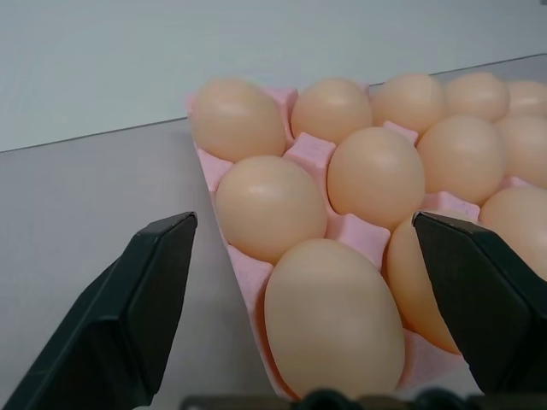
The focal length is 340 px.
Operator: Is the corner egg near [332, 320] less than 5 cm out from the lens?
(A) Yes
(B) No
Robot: (B) No
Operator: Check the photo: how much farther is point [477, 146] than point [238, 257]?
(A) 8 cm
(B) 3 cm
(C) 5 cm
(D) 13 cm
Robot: (B) 3 cm
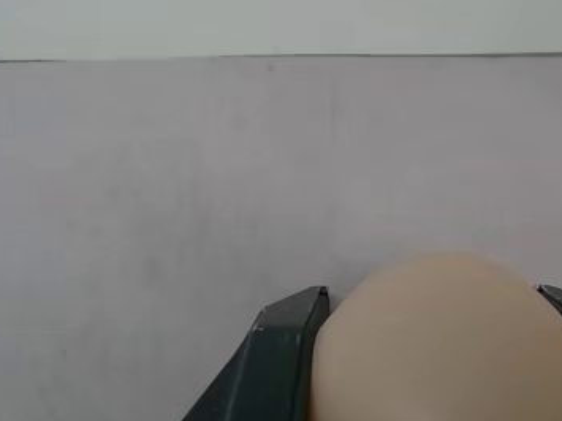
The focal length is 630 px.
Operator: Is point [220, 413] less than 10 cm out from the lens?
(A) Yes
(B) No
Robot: (A) Yes
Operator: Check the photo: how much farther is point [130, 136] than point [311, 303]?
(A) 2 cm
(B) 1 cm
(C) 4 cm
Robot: (C) 4 cm
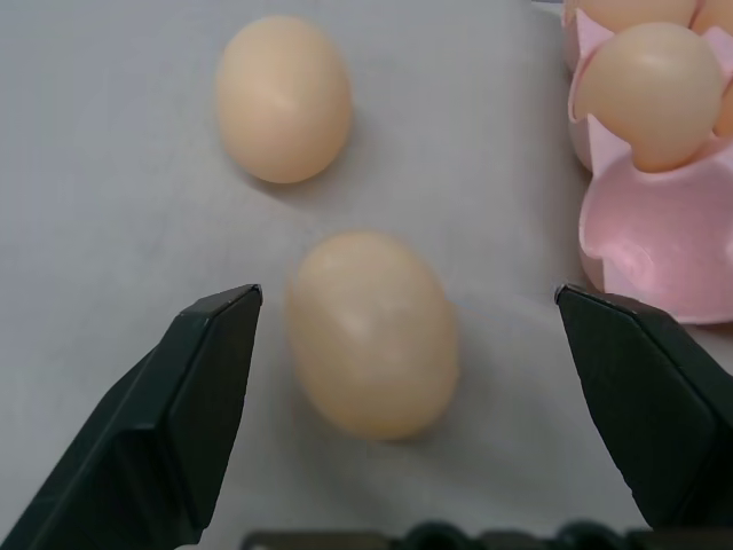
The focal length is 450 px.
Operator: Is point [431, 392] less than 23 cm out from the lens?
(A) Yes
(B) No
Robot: (A) Yes
